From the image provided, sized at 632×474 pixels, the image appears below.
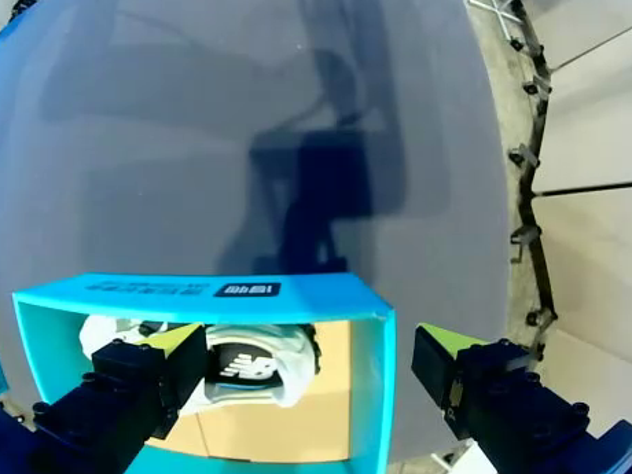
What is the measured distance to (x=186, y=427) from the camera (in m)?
0.33

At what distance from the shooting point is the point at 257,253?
326 mm

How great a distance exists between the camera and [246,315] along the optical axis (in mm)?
189

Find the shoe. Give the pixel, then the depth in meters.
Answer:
[246, 370], 0.277 meters

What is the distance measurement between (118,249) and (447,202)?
42.5 cm

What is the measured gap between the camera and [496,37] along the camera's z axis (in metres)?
1.12

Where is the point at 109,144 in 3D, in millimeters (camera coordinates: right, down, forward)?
(-280, -120, 305)

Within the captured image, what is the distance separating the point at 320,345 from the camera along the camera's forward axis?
33.1cm

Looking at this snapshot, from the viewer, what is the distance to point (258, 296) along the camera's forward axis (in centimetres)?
23.4

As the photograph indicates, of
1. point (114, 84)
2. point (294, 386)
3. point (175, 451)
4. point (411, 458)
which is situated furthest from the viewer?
point (411, 458)

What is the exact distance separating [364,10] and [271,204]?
31.0cm

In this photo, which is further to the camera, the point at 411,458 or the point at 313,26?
the point at 411,458

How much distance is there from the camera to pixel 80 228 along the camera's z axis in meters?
0.31

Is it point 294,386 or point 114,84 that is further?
point 114,84

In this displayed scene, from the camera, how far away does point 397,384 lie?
0.34 metres

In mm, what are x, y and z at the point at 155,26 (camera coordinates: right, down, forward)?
(-240, -309, 298)

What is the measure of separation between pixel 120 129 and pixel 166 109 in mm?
76

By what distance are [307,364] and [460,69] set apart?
42.6cm
